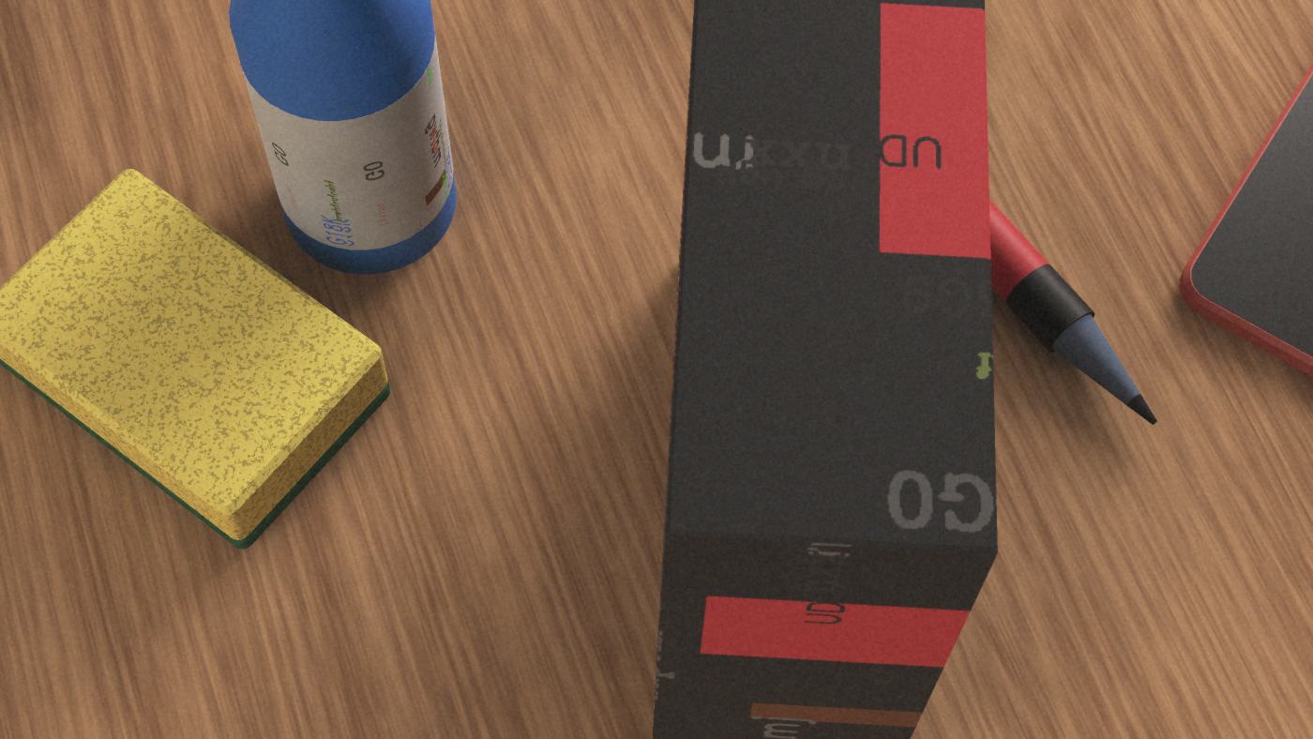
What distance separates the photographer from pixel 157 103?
25.03 inches

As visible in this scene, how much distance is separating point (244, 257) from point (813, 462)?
258mm

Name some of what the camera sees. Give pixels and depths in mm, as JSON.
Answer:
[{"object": "marker", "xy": [1055, 311], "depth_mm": 590}]

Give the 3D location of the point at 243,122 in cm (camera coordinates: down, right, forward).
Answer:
(-7.8, -13.0, 63.3)

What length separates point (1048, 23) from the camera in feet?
2.153

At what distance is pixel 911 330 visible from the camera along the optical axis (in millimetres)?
387

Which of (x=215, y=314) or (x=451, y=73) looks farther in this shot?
(x=451, y=73)

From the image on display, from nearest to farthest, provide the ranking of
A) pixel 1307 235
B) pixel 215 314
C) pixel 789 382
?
pixel 789 382 → pixel 215 314 → pixel 1307 235

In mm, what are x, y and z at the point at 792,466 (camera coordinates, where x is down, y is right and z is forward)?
(18, 25, 373)

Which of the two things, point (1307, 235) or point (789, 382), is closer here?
point (789, 382)

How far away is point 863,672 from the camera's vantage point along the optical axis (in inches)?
17.06

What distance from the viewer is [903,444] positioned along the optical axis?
37.6 cm

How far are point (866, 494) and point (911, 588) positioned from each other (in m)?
0.026

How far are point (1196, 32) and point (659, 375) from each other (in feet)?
0.708

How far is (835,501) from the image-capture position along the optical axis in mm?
370

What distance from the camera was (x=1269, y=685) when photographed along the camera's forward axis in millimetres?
558

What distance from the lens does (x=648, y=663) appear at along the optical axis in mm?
557

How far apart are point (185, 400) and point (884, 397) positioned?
250 millimetres
